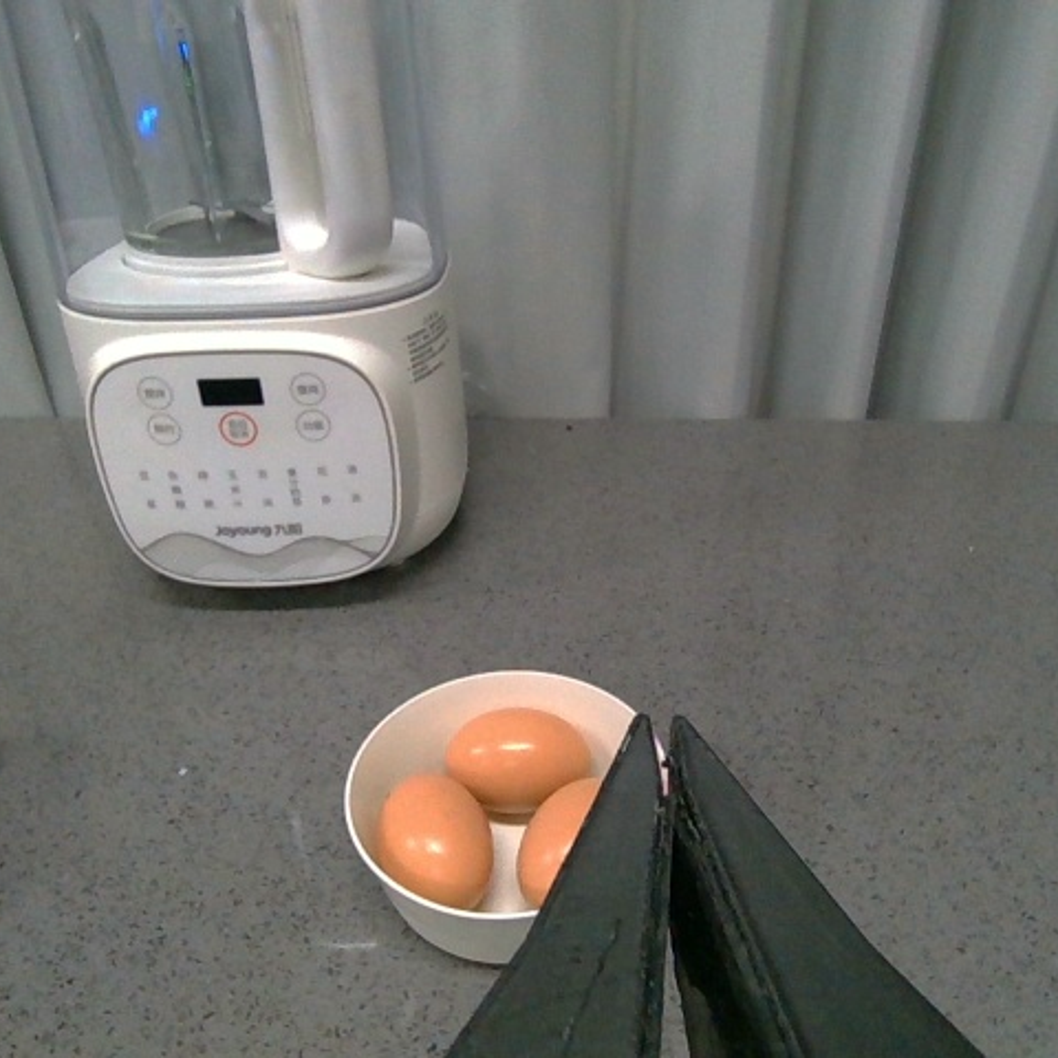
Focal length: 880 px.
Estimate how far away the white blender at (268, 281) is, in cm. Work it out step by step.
Real size ≈ 19.1 cm
Endpoints: (63, 307), (446, 259)
Size in the image = √((446 - 63)² + (307 - 259)²) = 386 px
Depth = focal length × real size / size in the image = 880 × 19.1 / 386 = 43.5 cm
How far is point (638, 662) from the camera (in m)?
0.456
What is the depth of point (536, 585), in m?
0.517
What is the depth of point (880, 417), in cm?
75.3
